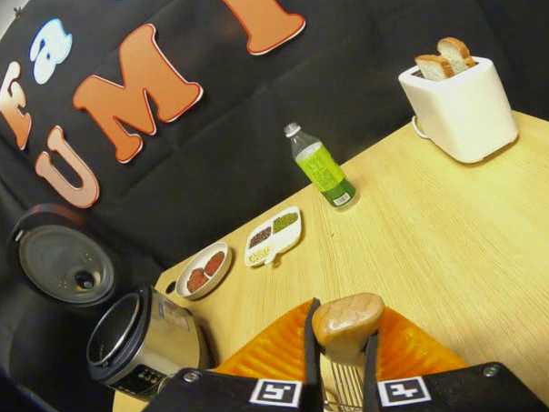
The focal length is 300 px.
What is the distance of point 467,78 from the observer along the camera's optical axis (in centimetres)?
26.7

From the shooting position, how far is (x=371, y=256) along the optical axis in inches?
14.78

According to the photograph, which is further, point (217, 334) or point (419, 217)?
point (217, 334)

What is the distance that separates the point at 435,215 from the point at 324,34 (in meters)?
0.510

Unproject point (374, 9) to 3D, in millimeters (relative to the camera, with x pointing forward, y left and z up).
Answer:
(490, -205, 506)

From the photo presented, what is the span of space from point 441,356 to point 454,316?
7.19 inches

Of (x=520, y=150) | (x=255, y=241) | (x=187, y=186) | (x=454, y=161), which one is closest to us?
(x=520, y=150)

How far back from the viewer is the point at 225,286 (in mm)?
599

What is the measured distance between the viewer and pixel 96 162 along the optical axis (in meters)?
0.770

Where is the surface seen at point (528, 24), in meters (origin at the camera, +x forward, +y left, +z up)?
(0.328, -0.544, 0.455)

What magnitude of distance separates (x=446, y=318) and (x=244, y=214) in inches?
25.79

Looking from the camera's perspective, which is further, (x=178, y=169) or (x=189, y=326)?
(x=178, y=169)

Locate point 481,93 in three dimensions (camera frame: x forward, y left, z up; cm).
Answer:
(27.1, -25.6, 15.8)

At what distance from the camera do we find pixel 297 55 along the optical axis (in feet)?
1.896

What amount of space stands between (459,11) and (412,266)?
0.693m

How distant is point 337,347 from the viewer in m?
0.108

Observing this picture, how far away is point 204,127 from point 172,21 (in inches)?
12.82

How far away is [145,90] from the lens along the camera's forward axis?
2.115ft

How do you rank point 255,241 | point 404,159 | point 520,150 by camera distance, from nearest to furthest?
point 520,150 < point 404,159 < point 255,241

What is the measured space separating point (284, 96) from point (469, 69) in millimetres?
442

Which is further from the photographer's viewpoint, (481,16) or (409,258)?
(481,16)

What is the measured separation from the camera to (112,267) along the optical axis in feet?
1.525

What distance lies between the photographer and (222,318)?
507mm
